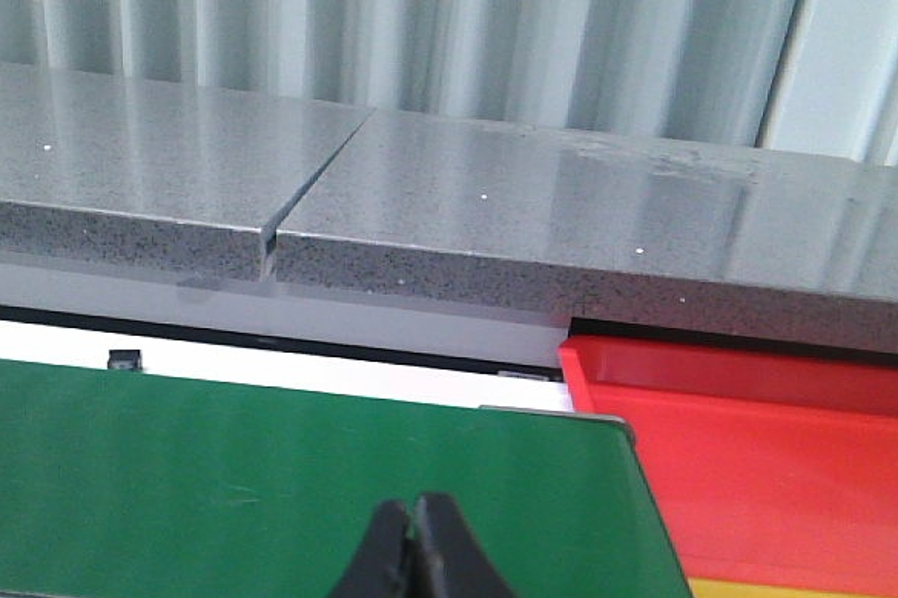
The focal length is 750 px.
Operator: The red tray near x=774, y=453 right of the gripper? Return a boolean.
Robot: true
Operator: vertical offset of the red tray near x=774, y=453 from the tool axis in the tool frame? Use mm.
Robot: down by 165
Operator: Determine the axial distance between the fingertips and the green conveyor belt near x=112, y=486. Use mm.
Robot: 162
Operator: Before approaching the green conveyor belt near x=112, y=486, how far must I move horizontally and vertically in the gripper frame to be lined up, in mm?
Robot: left by 121, down by 84
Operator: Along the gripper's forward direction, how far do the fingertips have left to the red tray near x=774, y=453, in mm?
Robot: 344
